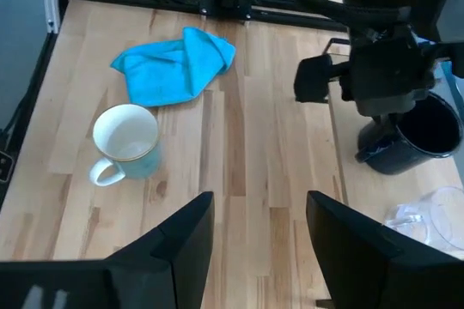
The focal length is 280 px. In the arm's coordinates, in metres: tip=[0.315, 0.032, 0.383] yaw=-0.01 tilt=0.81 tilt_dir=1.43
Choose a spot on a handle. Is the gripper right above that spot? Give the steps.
Handle: pixel (105, 163)
Where the gripper would land: (211, 265)
Offset right in the picture ~ -0.166 m
Offset up in the picture ~ 0.130 m
Picture right, in the arm's axes = (cos(yaw), sin(yaw)) = (cos(-0.01), sin(-0.01)) = (1.000, -0.010)
Picture up, in the arm's axes = (-sin(yaw), cos(yaw)) = (0.010, 1.000)
Move = offset right * picture right + offset up * picture up = -0.166 * (1.000, -0.010) + 0.130 * (0.010, 1.000) = (-0.165, 0.132) m
Goal = tip + move = (0.315, 0.032) + (-0.165, 0.132) = (0.150, 0.164) m
Length of the move = sqrt((-0.165)**2 + 0.132**2) = 0.211 m
Lined up (within 0.02 m)? 0.211 >= 0.02, so no
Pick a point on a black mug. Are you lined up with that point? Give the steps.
Black mug: pixel (433, 125)
Where the gripper would land: (211, 265)
Offset right in the picture ~ 0.296 m
Offset up in the picture ~ 0.175 m
Picture right, in the arm's axes = (cos(yaw), sin(yaw)) = (cos(-0.01), sin(-0.01)) = (1.000, -0.010)
Picture up, in the arm's axes = (-sin(yaw), cos(yaw)) = (0.010, 1.000)
Move = offset right * picture right + offset up * picture up = 0.296 * (1.000, -0.010) + 0.175 * (0.010, 1.000) = (0.298, 0.172) m
Goal = tip + move = (0.315, 0.032) + (0.298, 0.172) = (0.613, 0.204) m
Length of the move = sqrt(0.298**2 + 0.172**2) = 0.344 m
Lined up (within 0.02 m)? 0.344 >= 0.02, so no
